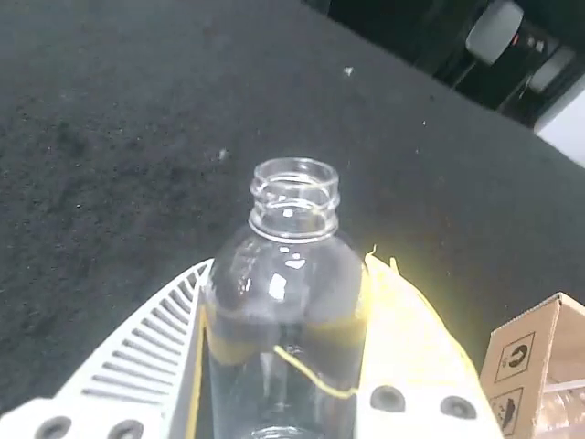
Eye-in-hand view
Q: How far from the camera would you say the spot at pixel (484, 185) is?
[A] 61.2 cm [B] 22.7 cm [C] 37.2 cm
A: C
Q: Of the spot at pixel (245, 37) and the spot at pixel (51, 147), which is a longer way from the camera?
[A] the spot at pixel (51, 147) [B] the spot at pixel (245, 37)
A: B
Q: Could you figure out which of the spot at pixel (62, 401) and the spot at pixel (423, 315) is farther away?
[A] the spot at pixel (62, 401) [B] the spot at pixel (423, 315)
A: B
